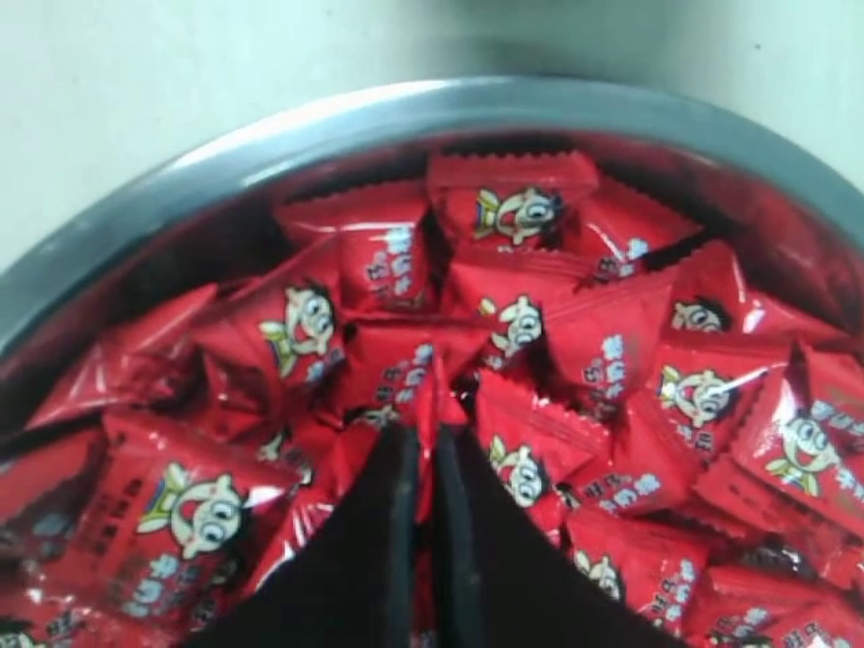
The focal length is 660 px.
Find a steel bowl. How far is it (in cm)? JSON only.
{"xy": [191, 223], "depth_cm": 9.2}
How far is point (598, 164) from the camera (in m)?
0.117
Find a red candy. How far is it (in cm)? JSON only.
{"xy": [508, 201], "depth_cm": 11.5}
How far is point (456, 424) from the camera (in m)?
0.116
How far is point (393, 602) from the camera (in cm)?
6.6
